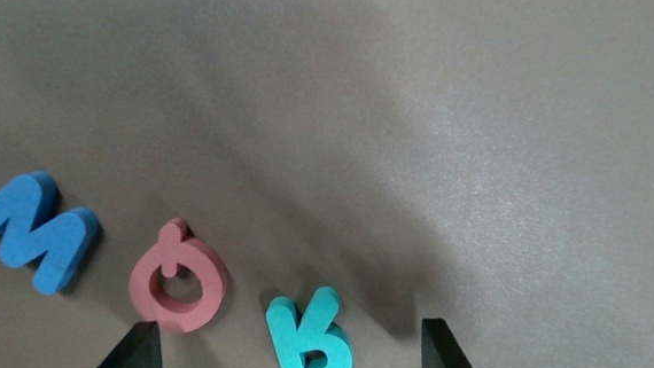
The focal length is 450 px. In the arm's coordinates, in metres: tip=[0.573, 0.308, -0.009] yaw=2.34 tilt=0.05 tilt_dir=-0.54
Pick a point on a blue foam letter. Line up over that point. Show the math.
Blue foam letter: at (16, 213)
Spot straight below the gripper: (292, 326)
Offset right in the image ≈ -0.092 m
Offset up in the image ≈ 0.044 m
Image right, in the arm's axes = (cos(yaw), sin(yaw)) = (cos(2.34), sin(2.34)) = (-0.696, 0.718)
Image up, in the arm's axes = (-sin(yaw), cos(yaw)) = (-0.718, -0.696)
Move = offset right × image right + offset up × image up = -0.092 × (-0.696, 0.718) + 0.044 × (-0.718, -0.696) = (0.032, -0.097) m
New position = tip + move = (0.573, 0.308) + (0.032, -0.097) = (0.605, 0.211) m
Length of the move = √(0.032² + (-0.097)²) = 0.102 m
Lined up to begin with (within 0.02 m)? 0.102 ≥ 0.02, so no
